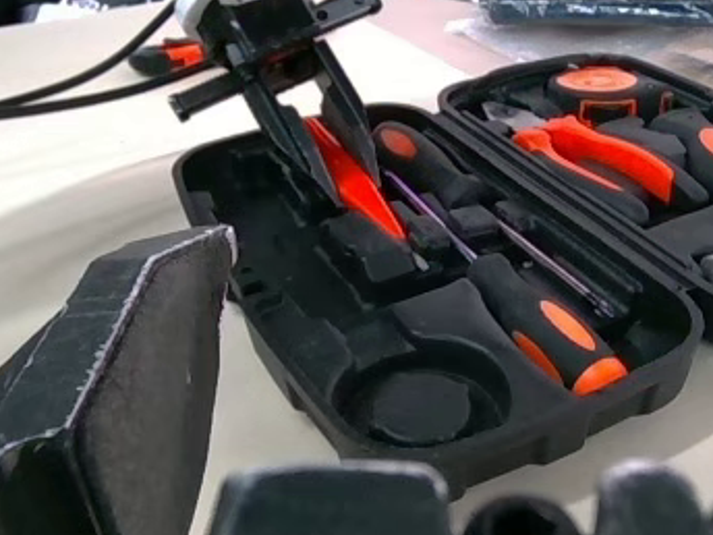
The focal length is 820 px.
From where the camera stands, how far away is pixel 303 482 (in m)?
0.06

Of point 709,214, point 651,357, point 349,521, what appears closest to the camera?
point 349,521

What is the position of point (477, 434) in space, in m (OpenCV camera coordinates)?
(0.037, 0.050, 0.246)

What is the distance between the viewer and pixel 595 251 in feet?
1.06

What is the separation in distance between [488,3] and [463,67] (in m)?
0.08

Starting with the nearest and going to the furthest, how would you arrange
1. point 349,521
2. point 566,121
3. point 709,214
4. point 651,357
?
point 349,521, point 651,357, point 709,214, point 566,121

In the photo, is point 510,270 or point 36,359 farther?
point 510,270

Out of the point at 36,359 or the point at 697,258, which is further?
the point at 697,258

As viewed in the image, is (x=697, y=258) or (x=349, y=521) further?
(x=697, y=258)

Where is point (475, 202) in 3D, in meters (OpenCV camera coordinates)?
(0.055, -0.030, 0.369)

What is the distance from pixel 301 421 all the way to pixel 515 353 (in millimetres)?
80

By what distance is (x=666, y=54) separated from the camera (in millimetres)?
533

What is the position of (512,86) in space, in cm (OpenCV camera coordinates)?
(9.1, -10.6, 46.5)

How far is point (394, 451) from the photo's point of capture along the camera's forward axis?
24.8cm

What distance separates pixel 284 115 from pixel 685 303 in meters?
0.19

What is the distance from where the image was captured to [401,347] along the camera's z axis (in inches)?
11.56

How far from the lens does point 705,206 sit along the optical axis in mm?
355

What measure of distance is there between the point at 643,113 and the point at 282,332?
0.25 m

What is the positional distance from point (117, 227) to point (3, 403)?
0.35 m

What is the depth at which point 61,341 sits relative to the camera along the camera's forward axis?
7.0cm

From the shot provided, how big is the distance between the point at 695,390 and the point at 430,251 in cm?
11.7

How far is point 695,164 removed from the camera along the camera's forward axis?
14.67 inches

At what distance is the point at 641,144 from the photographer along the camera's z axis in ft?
1.27
